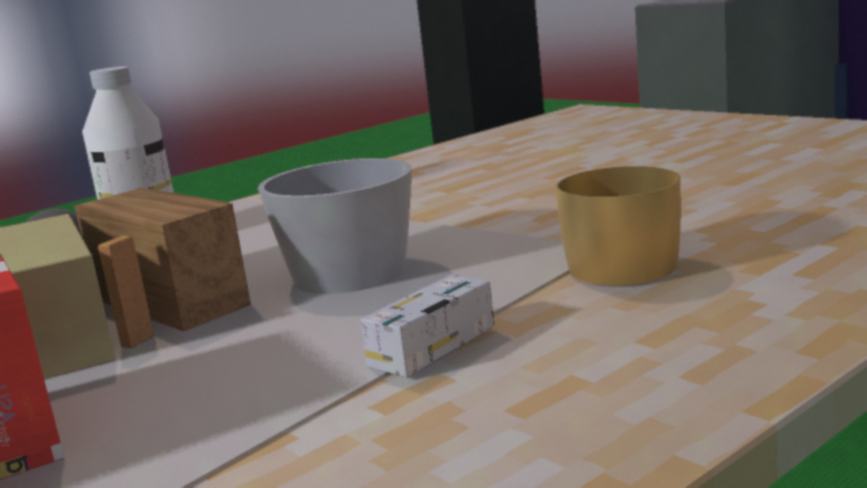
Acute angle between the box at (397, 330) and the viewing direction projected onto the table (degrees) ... 43 deg
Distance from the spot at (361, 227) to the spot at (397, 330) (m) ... 0.141 m
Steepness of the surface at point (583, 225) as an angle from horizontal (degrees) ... 88 deg
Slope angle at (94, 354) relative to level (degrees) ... 90 deg
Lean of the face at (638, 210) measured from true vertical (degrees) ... 1 deg
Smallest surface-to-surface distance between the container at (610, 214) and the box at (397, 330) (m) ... 0.081 m
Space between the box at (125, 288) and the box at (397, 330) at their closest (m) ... 0.162 m
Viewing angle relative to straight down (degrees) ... 73 deg
